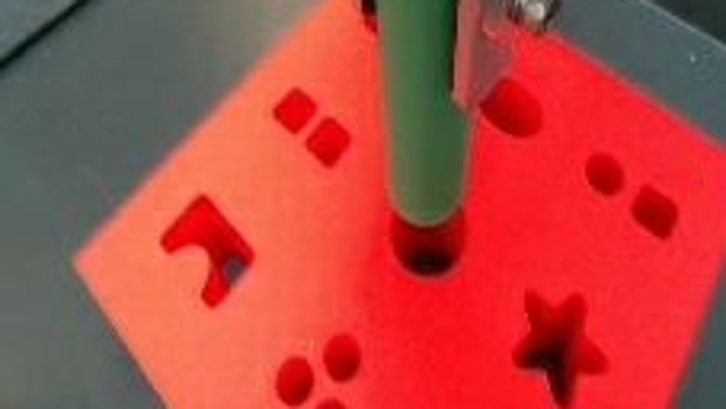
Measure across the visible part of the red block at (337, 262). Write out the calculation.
Real size ≈ 24.3 cm
Opposite edges: (141, 189), (674, 389)
Size in pixels = √((674 - 141)² + (389 - 189)²) = 569 px
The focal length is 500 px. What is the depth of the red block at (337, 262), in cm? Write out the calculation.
Depth = focal length × real size / size in pixels = 500 × 24.3 / 569 = 21.4 cm
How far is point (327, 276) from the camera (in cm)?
21.7
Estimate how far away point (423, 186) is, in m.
0.17
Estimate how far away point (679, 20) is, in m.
0.34
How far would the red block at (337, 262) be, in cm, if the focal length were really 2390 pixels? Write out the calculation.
Depth = focal length × real size / size in pixels = 2390 × 24.3 / 569 = 102.1 cm
